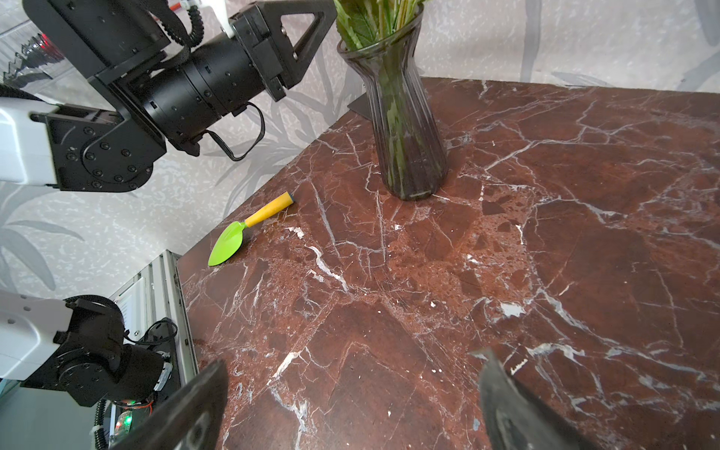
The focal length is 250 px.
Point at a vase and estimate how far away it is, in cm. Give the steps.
Pixel: (408, 146)
Opposite edges: (384, 39), (436, 191)
Apparent span = sqrt((436 - 384)^2 + (191 - 39)^2) = 161 px
True span: about 20.3 cm
Depth = focal length * true span / apparent span = 250 * 20.3 / 161 = 31.5 cm
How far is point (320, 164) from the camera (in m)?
0.572
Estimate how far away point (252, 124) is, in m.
0.615
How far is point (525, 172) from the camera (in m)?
0.350
